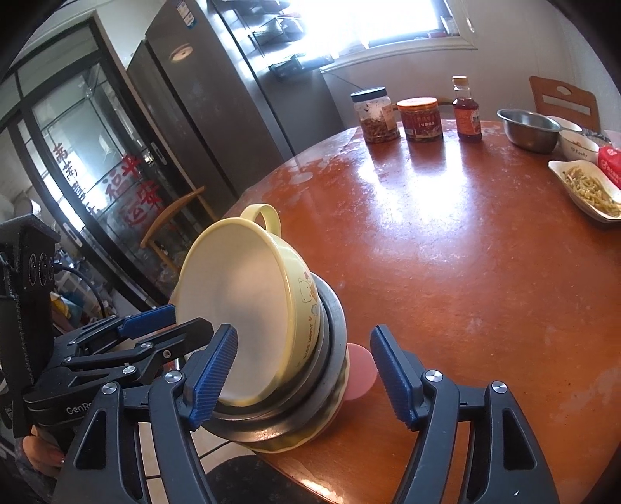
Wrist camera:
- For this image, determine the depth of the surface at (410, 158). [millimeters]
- Roughly 416 millimeters.
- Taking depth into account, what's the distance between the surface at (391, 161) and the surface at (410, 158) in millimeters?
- Roughly 39 millimeters.
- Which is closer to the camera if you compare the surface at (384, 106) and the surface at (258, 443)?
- The surface at (258, 443).
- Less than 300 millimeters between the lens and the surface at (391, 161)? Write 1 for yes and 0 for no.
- 0
